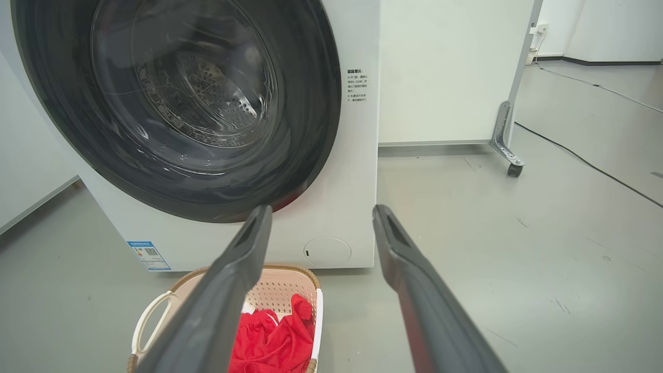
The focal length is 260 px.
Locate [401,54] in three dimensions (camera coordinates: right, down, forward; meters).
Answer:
(0.243, -0.528, 0.885)

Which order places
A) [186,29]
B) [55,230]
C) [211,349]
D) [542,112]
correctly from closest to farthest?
[211,349], [186,29], [55,230], [542,112]

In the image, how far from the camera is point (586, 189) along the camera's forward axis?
2.792 feet

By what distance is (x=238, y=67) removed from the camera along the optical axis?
417 millimetres

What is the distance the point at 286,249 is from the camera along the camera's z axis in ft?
1.977

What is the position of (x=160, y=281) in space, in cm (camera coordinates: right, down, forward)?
(-48.7, 21.4, 71.9)

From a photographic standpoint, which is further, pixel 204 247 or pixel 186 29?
pixel 204 247

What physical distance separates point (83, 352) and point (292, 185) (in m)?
0.641

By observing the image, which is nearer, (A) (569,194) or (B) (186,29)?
(B) (186,29)

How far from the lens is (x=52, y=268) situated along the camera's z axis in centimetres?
80.5

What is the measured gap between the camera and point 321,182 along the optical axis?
1.631ft

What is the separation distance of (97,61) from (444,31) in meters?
0.946

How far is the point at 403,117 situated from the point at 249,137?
73.1 cm

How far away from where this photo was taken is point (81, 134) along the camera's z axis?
0.428 metres

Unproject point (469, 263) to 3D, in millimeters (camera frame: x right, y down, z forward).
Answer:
(352, 148, 651)

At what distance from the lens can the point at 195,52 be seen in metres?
0.410

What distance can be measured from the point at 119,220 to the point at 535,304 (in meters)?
0.944

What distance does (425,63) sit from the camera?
2.960ft

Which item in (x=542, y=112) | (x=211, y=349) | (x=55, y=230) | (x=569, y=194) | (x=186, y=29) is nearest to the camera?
(x=211, y=349)

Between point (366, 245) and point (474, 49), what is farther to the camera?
point (474, 49)

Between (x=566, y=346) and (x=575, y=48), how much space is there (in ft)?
9.523

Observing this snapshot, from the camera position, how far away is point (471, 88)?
95.0cm

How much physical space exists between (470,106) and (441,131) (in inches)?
5.41
